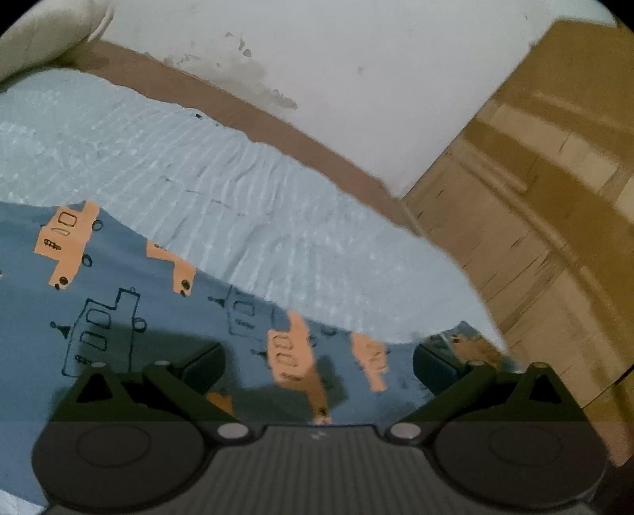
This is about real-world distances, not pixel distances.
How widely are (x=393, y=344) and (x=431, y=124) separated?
1382 mm

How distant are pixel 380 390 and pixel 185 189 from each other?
29.5 cm

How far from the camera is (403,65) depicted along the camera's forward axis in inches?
42.91

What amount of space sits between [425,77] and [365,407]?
4.837ft

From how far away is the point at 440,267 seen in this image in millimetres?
658

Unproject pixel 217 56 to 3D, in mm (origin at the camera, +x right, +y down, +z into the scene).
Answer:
(-461, -968, 985)

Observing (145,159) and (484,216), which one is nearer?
(145,159)

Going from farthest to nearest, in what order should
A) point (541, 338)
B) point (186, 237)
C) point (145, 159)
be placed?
point (541, 338) → point (145, 159) → point (186, 237)

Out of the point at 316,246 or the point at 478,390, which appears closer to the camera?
the point at 478,390

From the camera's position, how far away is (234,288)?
22.1cm

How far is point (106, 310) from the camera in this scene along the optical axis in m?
0.138

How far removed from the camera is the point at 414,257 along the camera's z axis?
608 millimetres

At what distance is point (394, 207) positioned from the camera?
1.162 metres

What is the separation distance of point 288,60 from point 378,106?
1.558 ft

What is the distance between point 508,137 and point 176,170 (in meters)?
1.303

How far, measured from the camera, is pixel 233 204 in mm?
345

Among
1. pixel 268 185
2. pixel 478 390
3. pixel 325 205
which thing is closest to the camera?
pixel 478 390

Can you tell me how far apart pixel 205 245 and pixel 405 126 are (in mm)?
1358

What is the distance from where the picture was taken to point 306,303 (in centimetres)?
29.2

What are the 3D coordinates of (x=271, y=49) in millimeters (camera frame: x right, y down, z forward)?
(-217, -985, 1003)

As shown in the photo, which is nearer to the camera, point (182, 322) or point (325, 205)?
point (182, 322)

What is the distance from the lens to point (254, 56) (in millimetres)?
1015

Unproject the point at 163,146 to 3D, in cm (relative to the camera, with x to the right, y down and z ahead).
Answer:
(-22.0, -17.8, 34.2)
